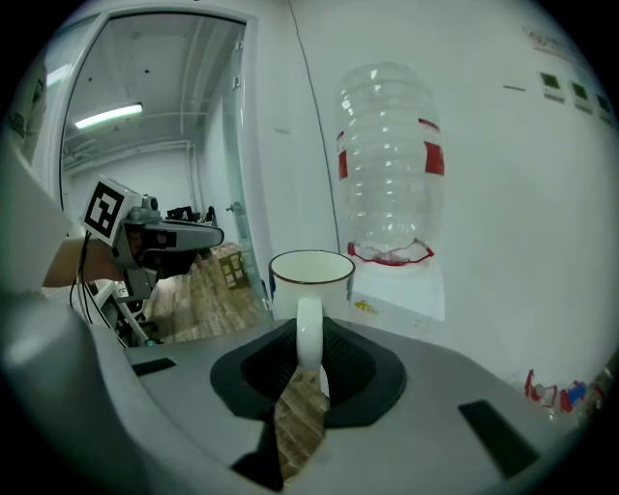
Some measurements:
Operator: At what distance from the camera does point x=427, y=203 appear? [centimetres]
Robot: 22.3 centimeters
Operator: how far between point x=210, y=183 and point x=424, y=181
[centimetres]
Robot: 369.2 centimeters
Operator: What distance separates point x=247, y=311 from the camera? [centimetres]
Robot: 137.2 centimeters
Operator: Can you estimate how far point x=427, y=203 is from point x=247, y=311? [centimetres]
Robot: 162.9 centimeters
